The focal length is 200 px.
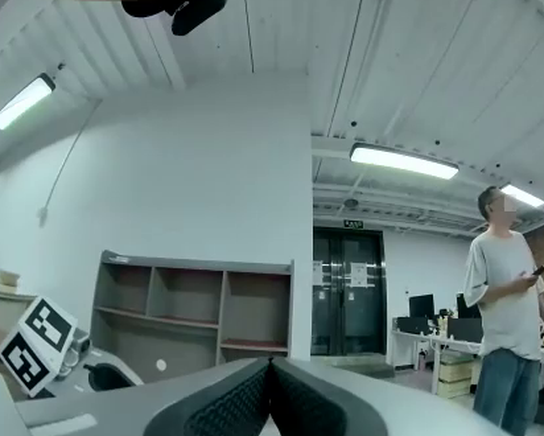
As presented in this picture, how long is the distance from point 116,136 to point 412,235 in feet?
16.28

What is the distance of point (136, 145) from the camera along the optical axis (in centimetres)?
125.1

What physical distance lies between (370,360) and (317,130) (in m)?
3.78

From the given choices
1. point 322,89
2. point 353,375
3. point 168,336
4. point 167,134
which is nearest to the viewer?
point 353,375

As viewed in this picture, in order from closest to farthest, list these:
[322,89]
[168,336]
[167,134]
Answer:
[168,336]
[167,134]
[322,89]

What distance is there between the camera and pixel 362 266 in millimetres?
3636

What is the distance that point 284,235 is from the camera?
911 mm

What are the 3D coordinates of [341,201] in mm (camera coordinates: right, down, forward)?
(1151, -297, 3291)

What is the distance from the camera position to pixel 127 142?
1.29m

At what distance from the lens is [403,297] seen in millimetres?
3280

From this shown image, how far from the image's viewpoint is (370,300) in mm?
3352

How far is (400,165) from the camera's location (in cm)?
180.9

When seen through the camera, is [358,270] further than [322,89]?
Yes

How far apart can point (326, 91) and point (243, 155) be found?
120.6 cm

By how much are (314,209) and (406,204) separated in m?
1.55

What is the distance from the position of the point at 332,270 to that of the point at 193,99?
338.1cm

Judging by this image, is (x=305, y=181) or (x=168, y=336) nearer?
(x=168, y=336)

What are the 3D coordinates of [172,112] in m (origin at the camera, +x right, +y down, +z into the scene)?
(-0.727, -0.810, 1.376)

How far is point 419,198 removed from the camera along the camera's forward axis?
2.82 metres

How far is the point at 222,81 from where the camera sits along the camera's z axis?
1525 millimetres

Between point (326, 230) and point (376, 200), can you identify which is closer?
point (376, 200)

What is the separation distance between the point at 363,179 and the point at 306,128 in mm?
1909

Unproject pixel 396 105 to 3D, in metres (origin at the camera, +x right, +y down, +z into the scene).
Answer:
(1.189, -1.145, 1.716)
